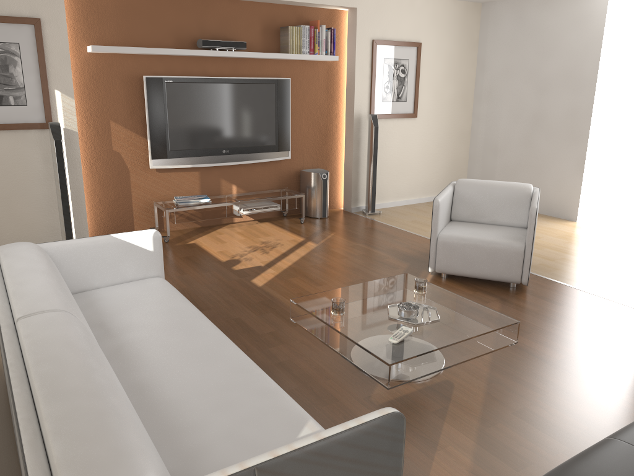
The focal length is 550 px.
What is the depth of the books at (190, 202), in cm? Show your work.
Endpoints: (175, 203), (210, 201)
Physical size ~ 36.0 cm
Size in pixels = sqrt((210 - 175)**2 + (203 - 201)**2) = 35 px
Distance = focal length * physical size / size in pixels = 550 * 36.0 / 35 = 565.7 cm
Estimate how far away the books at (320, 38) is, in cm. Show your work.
Endpoints: (320, 26), (320, 54)
Physical size ~ 31.9 cm
Size in pixels = 54 - 26 = 28 px
Distance = focal length * physical size / size in pixels = 550 * 31.9 / 28 = 626.6 cm
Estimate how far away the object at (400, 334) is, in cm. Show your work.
Endpoints: (391, 343), (409, 327)
Physical size ~ 11.9 cm
Size in pixels = sqrt((409 - 391)**2 + (343 - 327)**2) = 24 px
Distance = focal length * physical size / size in pixels = 550 * 11.9 / 24 = 272.7 cm
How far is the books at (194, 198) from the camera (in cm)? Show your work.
Endpoints: (174, 199), (209, 198)
Physical size ~ 35.9 cm
Size in pixels = sqrt((209 - 174)**2 + (199 - 198)**2) = 35 px
Distance = focal length * physical size / size in pixels = 550 * 35.9 / 35 = 564.1 cm
